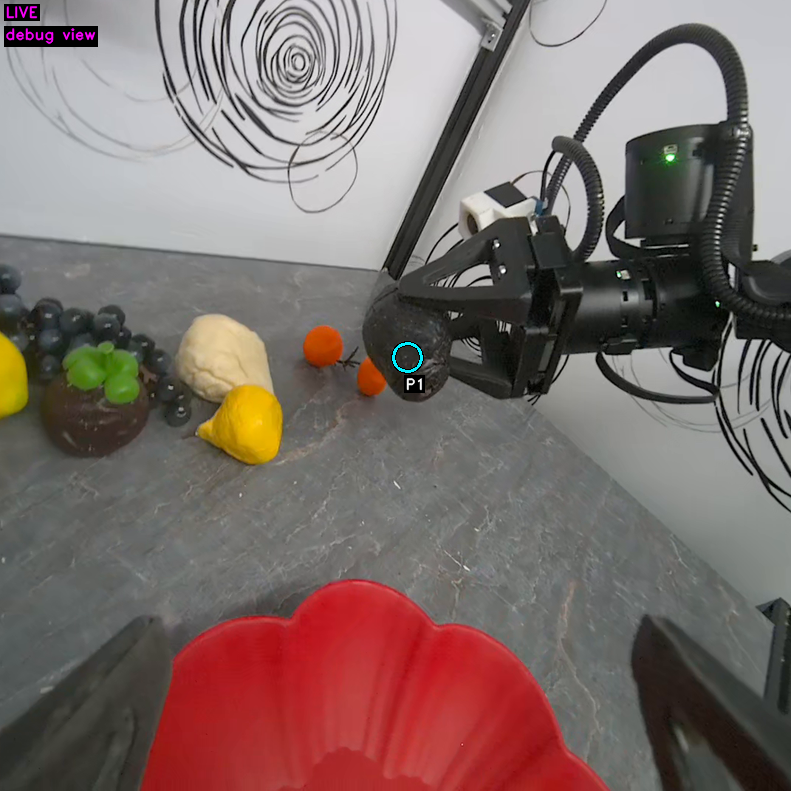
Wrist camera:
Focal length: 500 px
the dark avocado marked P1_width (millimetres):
60
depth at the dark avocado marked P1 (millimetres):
289
